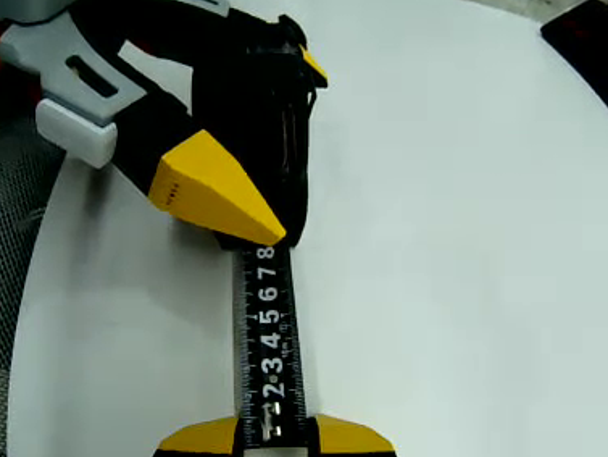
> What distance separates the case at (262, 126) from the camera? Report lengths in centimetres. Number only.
12.0
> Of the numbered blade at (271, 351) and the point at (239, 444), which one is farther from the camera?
numbered blade at (271, 351)
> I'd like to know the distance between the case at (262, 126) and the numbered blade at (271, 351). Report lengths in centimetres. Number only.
8.1
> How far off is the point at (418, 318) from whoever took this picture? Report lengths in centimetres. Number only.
14.6
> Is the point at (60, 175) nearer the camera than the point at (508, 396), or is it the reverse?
point at (508, 396)
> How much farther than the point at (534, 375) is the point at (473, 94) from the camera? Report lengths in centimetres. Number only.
11.5
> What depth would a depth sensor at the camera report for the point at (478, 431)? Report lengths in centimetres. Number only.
11.7
